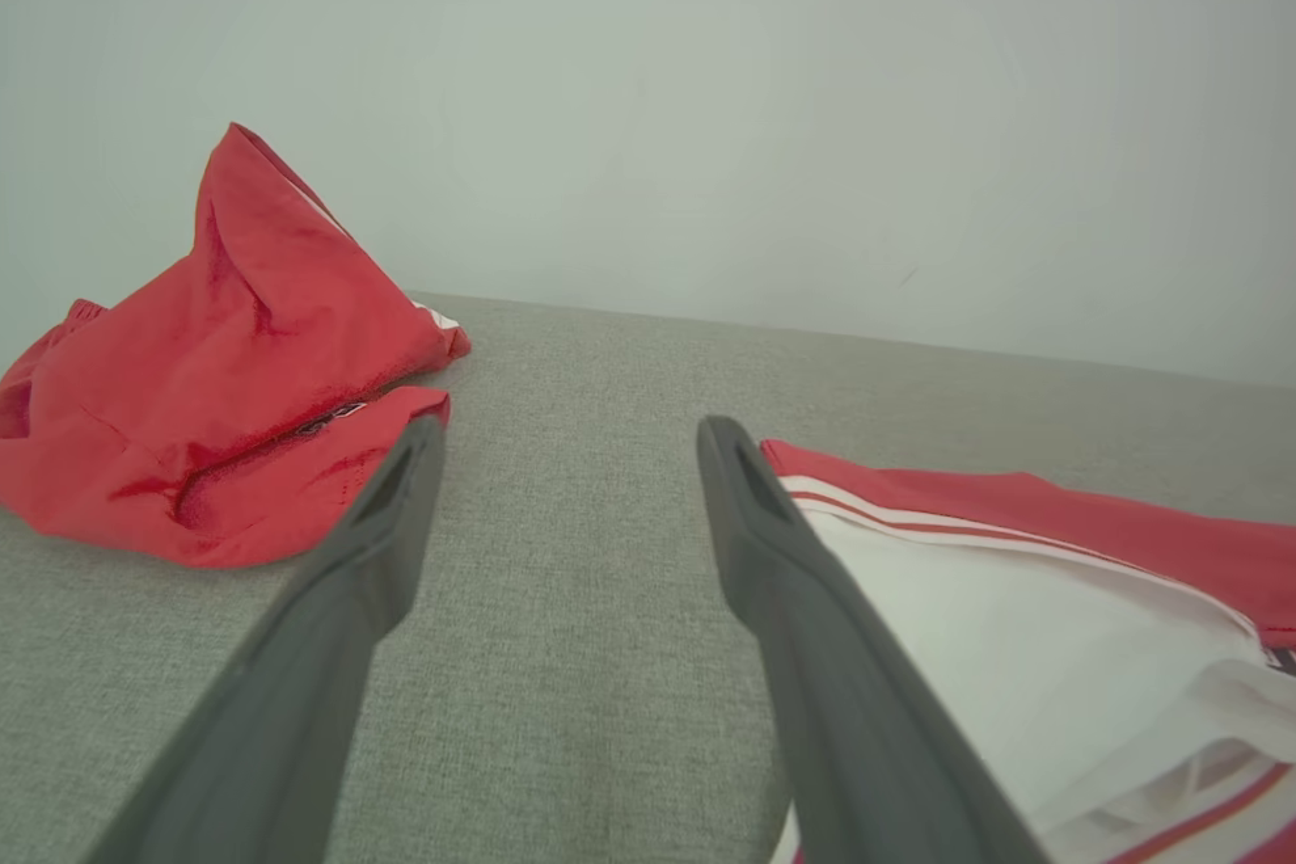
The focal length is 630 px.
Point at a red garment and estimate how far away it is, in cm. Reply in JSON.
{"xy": [180, 435], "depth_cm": 22.7}
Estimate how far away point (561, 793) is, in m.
0.17
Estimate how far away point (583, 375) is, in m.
0.35
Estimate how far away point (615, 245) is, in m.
0.59
